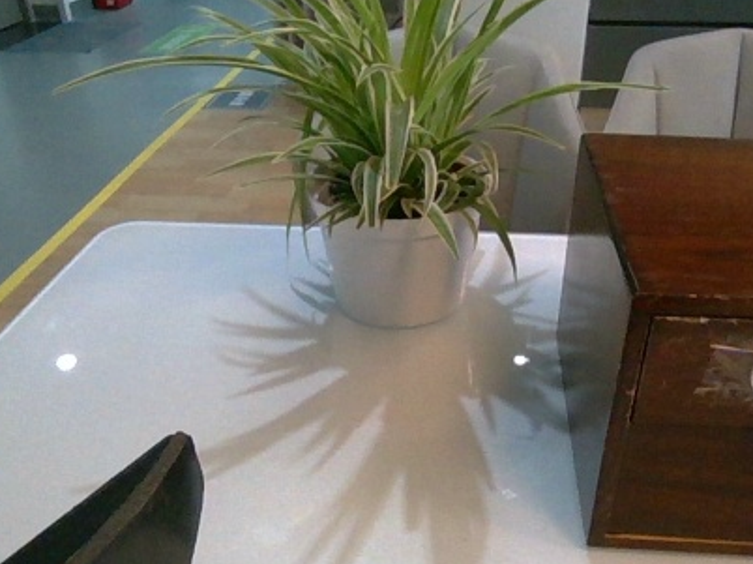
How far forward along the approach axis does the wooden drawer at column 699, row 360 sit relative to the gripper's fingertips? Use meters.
0.268 meters

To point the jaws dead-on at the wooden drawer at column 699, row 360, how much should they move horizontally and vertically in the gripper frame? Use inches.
5.8 inches right, 6.6 inches down

